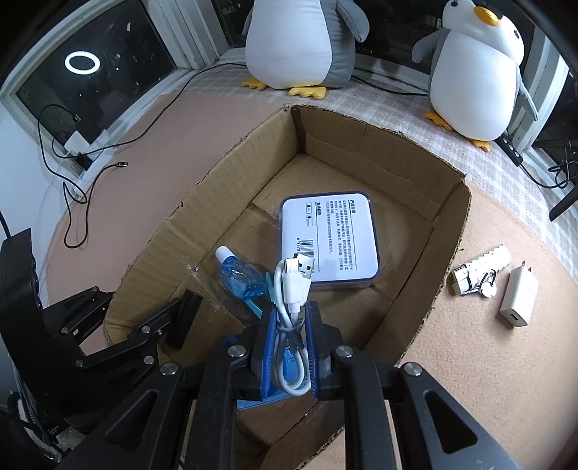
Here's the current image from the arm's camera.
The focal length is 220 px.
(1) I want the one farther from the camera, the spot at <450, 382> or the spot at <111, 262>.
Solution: Probably the spot at <111, 262>.
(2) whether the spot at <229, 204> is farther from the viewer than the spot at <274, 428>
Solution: yes
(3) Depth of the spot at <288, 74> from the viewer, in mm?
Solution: Roughly 246 millimeters from the viewpoint.
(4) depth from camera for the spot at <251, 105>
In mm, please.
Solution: I'd say 279 millimeters.
